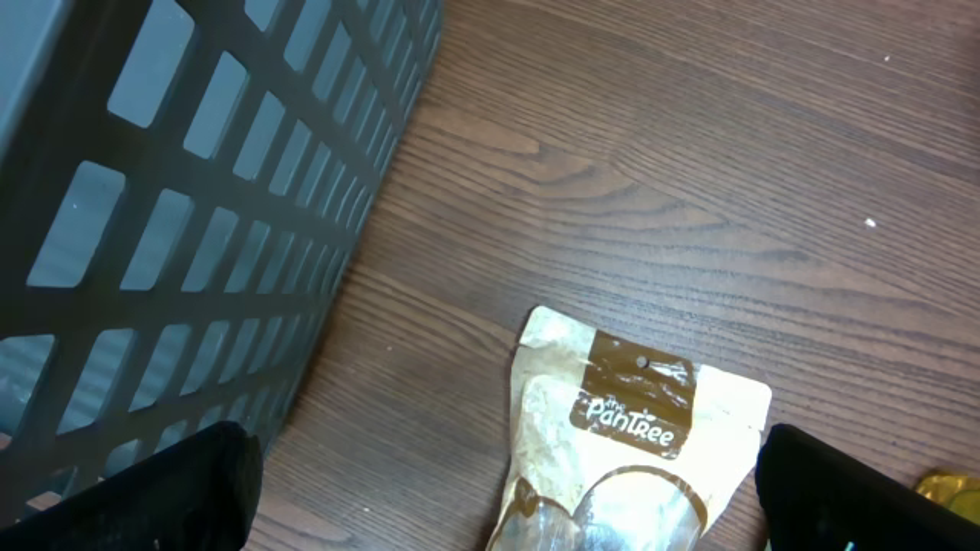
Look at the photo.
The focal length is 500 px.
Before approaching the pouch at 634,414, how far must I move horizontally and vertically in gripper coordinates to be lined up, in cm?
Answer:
8.7 cm to the right, 13.4 cm down
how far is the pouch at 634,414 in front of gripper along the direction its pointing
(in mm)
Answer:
Approx. 162 mm
